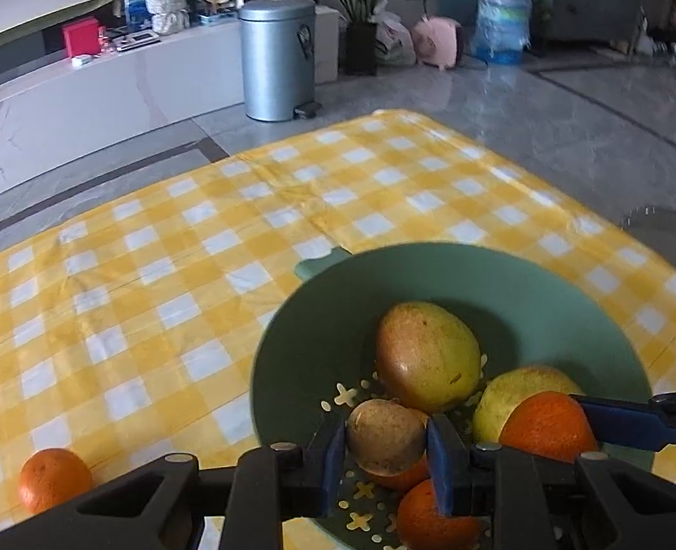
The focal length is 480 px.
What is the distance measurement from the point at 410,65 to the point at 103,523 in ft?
7.47

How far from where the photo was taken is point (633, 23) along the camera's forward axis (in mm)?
2667

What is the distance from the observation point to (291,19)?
137.4 centimetres

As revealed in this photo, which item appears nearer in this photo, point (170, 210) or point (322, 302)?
point (322, 302)

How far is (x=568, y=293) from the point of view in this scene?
0.26 m

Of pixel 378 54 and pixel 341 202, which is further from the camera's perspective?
pixel 378 54

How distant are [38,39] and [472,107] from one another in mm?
1666

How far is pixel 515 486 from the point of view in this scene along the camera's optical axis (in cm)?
8.0

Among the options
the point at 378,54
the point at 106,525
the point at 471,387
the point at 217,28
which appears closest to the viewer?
the point at 106,525

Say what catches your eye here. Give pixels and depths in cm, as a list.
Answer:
- brown kiwi [386, 436]: 14.4 cm
- lone orange [52, 477]: 21.6 cm
- checked cloth [161, 269]: 39.6 cm
- green bowl [284, 344]: 24.5 cm

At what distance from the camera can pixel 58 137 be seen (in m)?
1.38

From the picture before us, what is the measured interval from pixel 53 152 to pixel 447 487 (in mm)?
1693

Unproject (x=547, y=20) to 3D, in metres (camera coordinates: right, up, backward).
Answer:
(1.115, 1.446, -2.241)

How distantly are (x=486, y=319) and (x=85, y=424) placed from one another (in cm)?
27.6

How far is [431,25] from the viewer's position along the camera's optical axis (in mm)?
1975

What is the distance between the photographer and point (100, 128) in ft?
4.77

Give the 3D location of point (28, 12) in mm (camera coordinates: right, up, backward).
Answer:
(-1110, 931, -1252)

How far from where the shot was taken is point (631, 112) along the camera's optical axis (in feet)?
6.22
